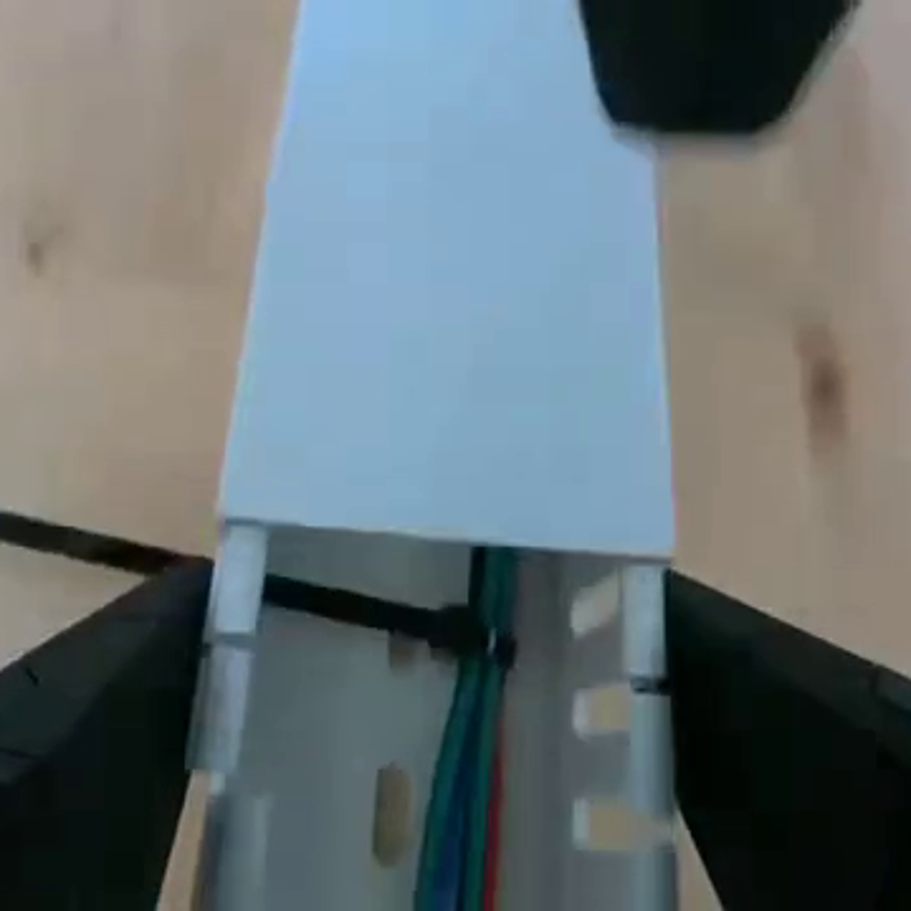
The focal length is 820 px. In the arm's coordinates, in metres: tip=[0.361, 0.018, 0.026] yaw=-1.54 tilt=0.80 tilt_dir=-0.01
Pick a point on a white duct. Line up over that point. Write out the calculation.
White duct: pixel (456, 330)
Spot straight below the gripper: (429, 604)
Error right in the image ≈ 0.002 m
Error up in the image ≈ 0.027 m
Image right, in the arm's axes = (cos(yaw), sin(yaw)) = (cos(-1.54), sin(-1.54)) = (0.031, -1.000)
Image up, in the arm's axes = (-sin(yaw), cos(yaw)) = (1.000, 0.031)
Move = error right * image right + error up * image up = 0.002 * (0.031, -1.000) + 0.027 * (1.000, 0.031) = (0.027, -0.001) m
Target = tip + move = (0.361, 0.018) + (0.027, -0.001) = (0.388, 0.017) m
Length of the move = sqrt(0.027^2 + (-0.001)^2) = 0.027 m
Lined up to begin with (within 0.02 m)? 0.027 >= 0.02, so no
